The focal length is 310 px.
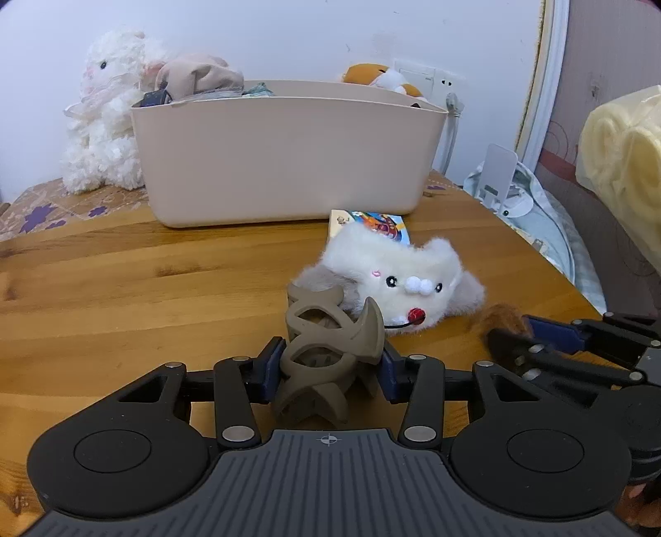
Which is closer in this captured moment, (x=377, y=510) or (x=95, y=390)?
(x=377, y=510)

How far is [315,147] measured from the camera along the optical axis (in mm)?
232

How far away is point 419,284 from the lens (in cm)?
17.6

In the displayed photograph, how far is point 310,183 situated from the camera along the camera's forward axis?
0.255 m

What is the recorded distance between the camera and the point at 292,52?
0.400m

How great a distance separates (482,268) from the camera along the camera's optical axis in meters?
0.266

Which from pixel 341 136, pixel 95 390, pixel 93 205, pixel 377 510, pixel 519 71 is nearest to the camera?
pixel 377 510

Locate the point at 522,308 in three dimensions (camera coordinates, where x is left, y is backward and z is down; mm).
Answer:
(-166, -227, 31)

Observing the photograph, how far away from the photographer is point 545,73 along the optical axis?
1.620 ft

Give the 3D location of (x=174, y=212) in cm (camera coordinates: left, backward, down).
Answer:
(13.7, -24.6, -5.3)

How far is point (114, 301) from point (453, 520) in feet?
0.777

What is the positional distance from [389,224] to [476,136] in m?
0.523

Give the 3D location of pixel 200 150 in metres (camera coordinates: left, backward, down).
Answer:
(0.099, -0.211, -0.094)

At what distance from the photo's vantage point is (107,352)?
6.07 inches

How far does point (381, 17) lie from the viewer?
38.9cm

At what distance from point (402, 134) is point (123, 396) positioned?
0.262 metres

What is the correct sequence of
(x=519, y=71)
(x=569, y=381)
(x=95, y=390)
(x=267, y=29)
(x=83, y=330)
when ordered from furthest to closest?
(x=519, y=71) → (x=267, y=29) → (x=83, y=330) → (x=95, y=390) → (x=569, y=381)

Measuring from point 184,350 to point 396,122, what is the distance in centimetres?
23.3

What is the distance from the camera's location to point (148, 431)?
55 mm

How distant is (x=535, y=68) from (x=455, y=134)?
326 mm

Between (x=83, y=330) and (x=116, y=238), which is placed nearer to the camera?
(x=83, y=330)

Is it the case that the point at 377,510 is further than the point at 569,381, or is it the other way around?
the point at 569,381

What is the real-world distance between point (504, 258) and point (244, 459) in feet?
1.020
